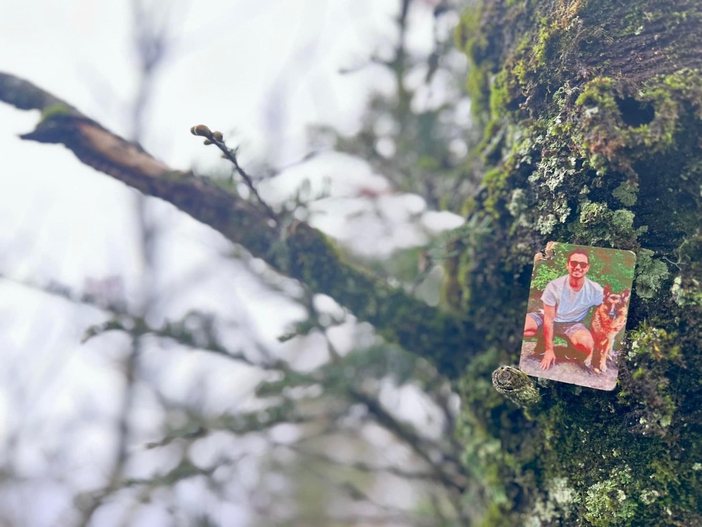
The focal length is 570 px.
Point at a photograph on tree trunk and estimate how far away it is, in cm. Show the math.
Location: (577, 314)
Opposite edges: (563, 381), (591, 248)
Apparent size = sqrt((591 - 563)**2 + (381 - 248)**2) = 136 px
Actual size ~ 8.4 cm
Depth = focal length * actual size / apparent size = 570 * 8.4 / 136 = 35.2 cm
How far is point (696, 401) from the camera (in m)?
0.338
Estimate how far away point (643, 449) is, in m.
0.344
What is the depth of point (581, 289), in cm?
35.2
